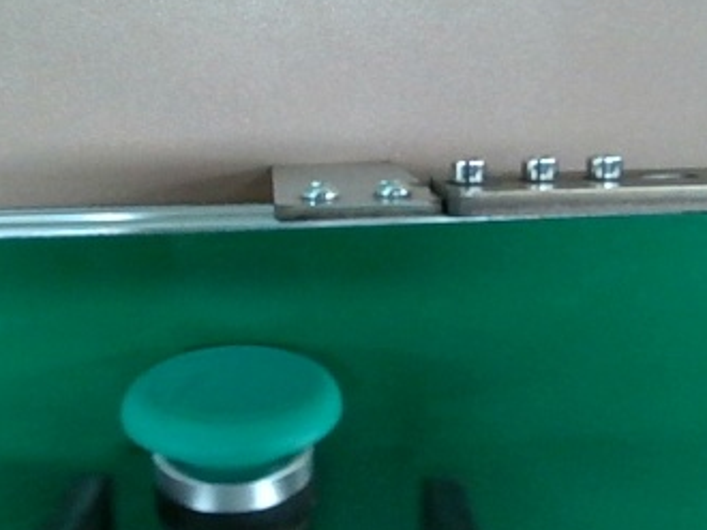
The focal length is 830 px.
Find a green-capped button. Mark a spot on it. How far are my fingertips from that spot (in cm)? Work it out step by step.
Where the fingertips would meet: at (272, 520), depth ≈ 16.4 cm
Green-capped button: at (230, 419), depth ≈ 13.9 cm
Forward = object depth − fingertip depth = 13.9 − 16.4 = -2.5 cm
Right of the fingertips ≈ -0.5 cm
Down from the fingertips ≈ -2.6 cm
Straight-line distance = √(forward² + right² + down²) = √((-2.5)² + (-0.5)² + (-2.6)²) = 3.6 cm
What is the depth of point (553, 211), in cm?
16.3
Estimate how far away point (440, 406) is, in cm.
16.9
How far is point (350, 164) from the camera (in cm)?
22.5
